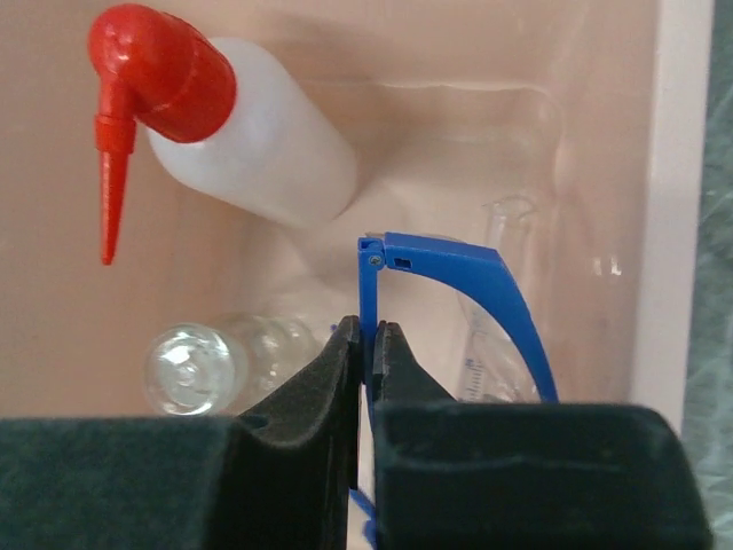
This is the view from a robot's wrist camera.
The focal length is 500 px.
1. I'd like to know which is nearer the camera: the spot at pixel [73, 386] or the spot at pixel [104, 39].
the spot at pixel [104, 39]
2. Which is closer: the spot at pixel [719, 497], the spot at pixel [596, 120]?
the spot at pixel [596, 120]
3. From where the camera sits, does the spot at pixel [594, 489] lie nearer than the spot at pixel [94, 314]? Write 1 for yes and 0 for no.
1
